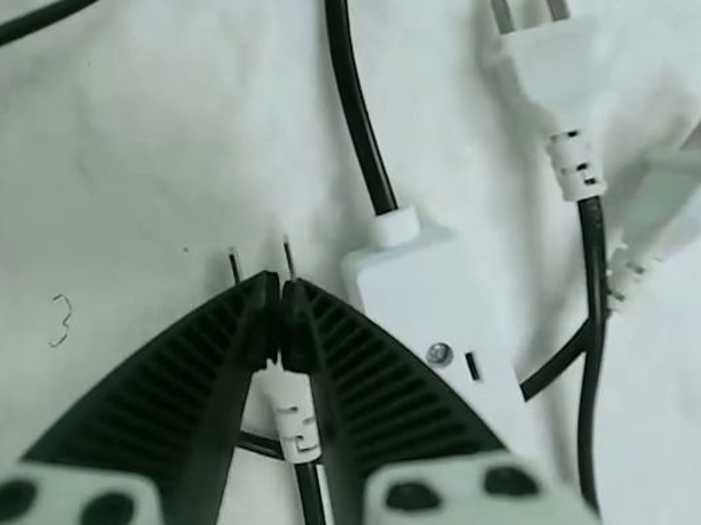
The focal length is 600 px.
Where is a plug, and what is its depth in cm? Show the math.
Pixel: (684, 197)
Endpoints: (645, 179), (697, 238)
Size in the image = √((697 - 645)² + (238 - 179)²) = 79 px
True size ≈ 1.8 cm
Distance from the camera = focal length · true size / size in the image = 600 · 1.8 / 79 = 13.7 cm
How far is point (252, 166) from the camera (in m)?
0.146
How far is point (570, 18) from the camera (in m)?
0.140
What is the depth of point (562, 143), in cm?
13.9
